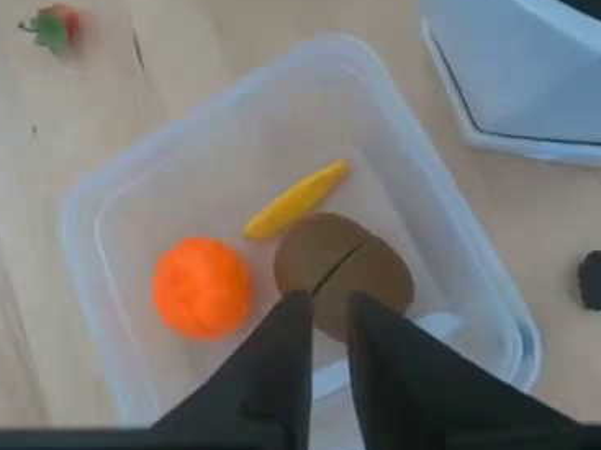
Operator: At what distance from the camera does the point at (498,328) appear? Round it. Spell it out.
Robot: Twenty-five centimetres.
Operator: Please report the distance between the lens and the point at (212,405). Round it. Spell it out.
Robot: Six centimetres.
Operator: I need the actual distance from the point at (289,171) to the point at (223,64), not the on-screen one. Round it. Spell it out.
Robot: Eight centimetres.
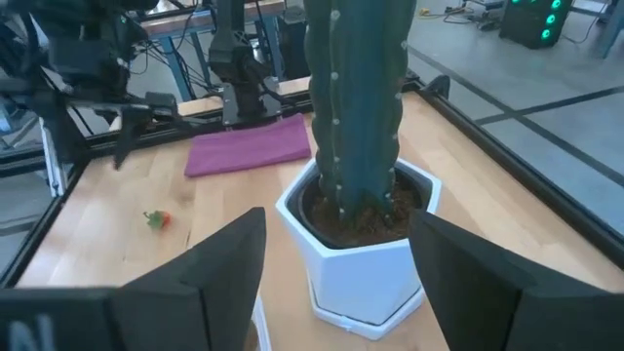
Operator: At what distance from the camera does the point at (477,73) appear? Round it. Spell it out.
Robot: Two hundred sixty centimetres.
Operator: Please report the distance between the lens and the point at (284,336). Round it. Spell it out.
Robot: Thirty-two centimetres.
Operator: I need the actual distance from the point at (477,73) to the point at (73,173), not the on-screen one. Round it. Spell it out.
Robot: Two hundred eighty-five centimetres.
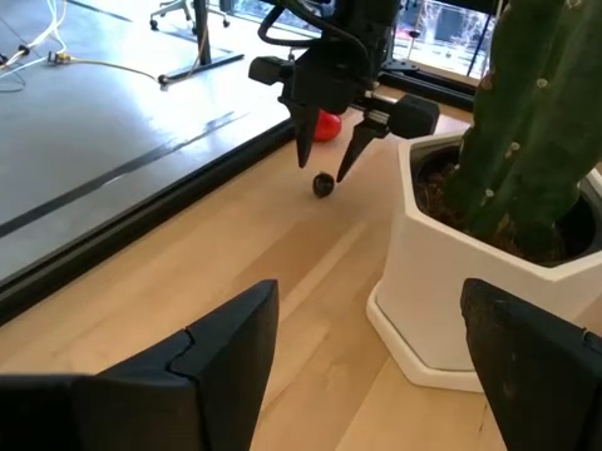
Operator: At what distance from the camera does the point at (455,54) appear? Round it. Spell it out.
Robot: Two hundred eighty-three centimetres.
Operator: Please report the distance between the lens and the point at (474,291). Round it. Spell it out.
Robot: Nine centimetres.
Operator: I need the actual distance from the point at (325,197) to the point at (442,72), not the on-screen one. Round it. Spell it out.
Robot: Forty-two centimetres.
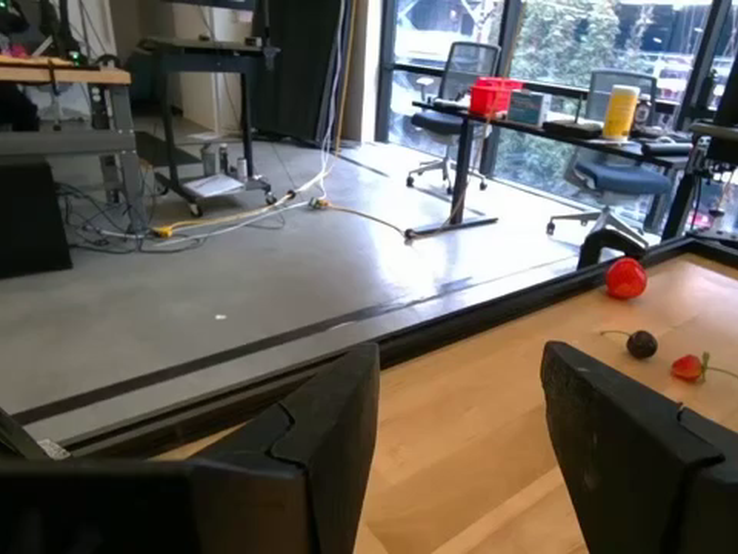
Operator: At what distance from the camera does the point at (408,94) appear? Round it. Spell it out.
Robot: Three hundred ninety-six centimetres.
Operator: Please report the distance between the lens and the point at (240,177). Round it. Spell it out.
Robot: Two hundred ninety-nine centimetres.
Operator: I need the actual distance from the point at (711,265) to the point at (240,177), not the on-screen one. Round it. Spell it out.
Robot: Two hundred seventy-one centimetres.
